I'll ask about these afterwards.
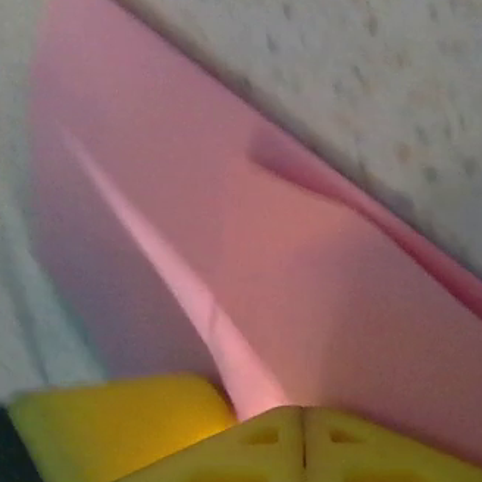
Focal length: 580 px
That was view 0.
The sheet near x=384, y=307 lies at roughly 8.6cm from the camera.
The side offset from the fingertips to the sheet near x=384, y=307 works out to 1.2cm to the right.
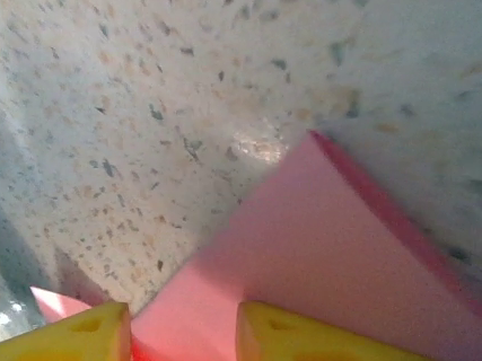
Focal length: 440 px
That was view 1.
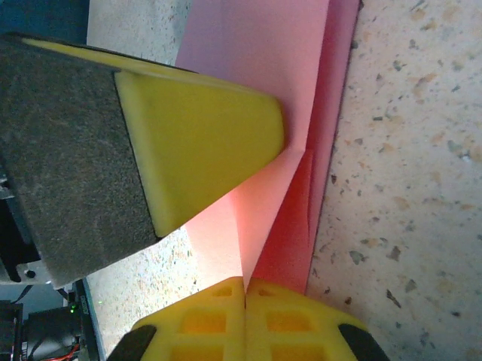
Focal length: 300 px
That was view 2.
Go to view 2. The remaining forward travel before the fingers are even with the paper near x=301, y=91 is 1.9cm.
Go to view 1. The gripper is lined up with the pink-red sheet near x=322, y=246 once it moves 2.5cm to the right and 2.4cm up.
